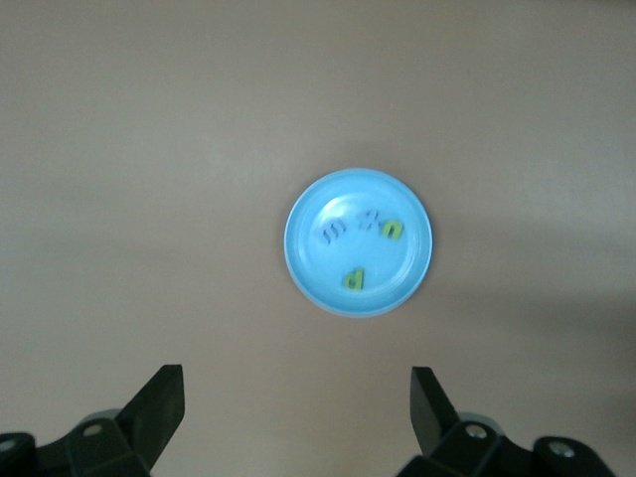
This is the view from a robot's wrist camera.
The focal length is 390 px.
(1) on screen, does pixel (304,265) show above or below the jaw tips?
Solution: above
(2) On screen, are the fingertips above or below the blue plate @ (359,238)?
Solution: below
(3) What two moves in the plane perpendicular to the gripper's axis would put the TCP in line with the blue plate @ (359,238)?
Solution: right by 6.3 cm / up by 3.6 cm
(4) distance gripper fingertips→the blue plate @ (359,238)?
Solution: approx. 38.5 cm
